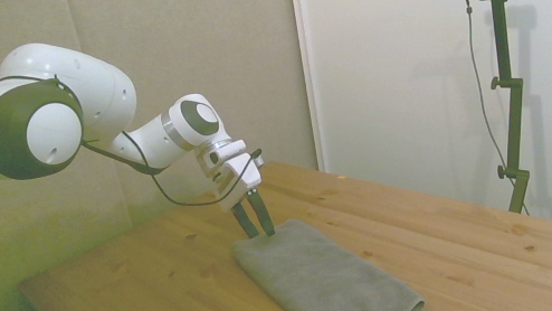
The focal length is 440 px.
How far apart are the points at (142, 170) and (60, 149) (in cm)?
38.3
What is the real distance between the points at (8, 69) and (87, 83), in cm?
8.8
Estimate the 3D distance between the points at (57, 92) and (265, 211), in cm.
48.4
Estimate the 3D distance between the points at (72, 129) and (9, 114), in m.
0.068
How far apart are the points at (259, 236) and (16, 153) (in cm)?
58.5
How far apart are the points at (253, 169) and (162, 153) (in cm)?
17.7
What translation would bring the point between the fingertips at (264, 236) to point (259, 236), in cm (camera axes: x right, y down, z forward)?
-1.6, 1.0, 3.7
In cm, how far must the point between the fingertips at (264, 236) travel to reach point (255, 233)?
4.4
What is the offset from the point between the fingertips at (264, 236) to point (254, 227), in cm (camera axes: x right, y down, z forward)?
-2.9, -0.8, 4.0
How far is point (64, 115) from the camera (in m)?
0.500
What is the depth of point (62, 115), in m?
0.497
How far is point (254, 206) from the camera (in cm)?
89.2
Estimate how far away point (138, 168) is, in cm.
85.8
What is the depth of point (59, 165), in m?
0.506
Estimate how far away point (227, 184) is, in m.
0.937
